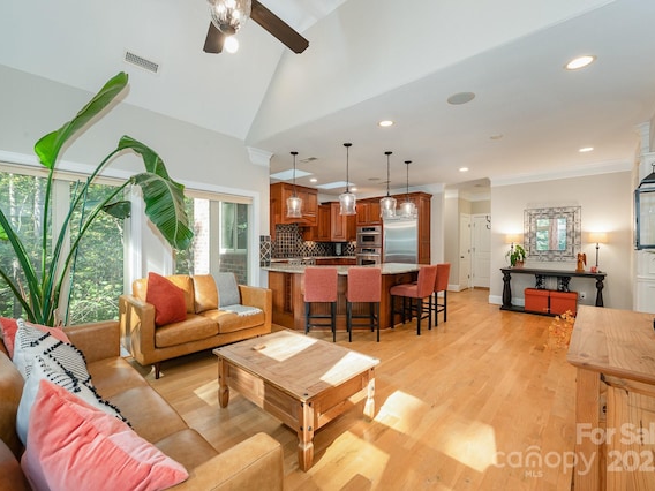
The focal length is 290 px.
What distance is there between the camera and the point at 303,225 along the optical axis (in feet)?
23.5

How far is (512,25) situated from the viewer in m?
2.01

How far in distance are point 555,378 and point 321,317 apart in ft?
8.31

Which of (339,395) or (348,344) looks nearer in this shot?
(339,395)

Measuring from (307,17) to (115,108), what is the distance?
2.27m

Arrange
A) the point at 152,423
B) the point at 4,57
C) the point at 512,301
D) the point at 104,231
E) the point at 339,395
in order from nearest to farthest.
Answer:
the point at 152,423 → the point at 339,395 → the point at 4,57 → the point at 104,231 → the point at 512,301

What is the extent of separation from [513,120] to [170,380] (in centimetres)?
452

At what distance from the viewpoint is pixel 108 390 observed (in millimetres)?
1703

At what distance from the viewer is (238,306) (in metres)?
3.79

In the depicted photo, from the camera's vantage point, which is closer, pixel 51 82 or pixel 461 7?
pixel 461 7

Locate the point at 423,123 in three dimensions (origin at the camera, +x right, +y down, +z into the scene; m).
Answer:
(1.13, -1.43, 3.47)

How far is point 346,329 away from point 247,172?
2.80 meters

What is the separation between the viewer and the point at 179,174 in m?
3.73

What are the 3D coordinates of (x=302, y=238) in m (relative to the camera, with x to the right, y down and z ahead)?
(-0.64, -0.20, 7.55)

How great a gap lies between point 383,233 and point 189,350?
17.8 feet

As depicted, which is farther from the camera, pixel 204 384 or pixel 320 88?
pixel 320 88

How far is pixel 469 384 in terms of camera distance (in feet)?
8.88

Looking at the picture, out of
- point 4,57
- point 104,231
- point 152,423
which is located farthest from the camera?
point 104,231

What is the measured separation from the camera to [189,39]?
10.0 feet

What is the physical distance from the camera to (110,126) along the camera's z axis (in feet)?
10.4

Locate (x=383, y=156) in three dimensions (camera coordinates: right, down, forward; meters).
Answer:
(0.91, -1.46, 4.79)

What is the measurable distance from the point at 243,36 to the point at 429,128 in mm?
2354

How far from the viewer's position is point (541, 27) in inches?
75.6
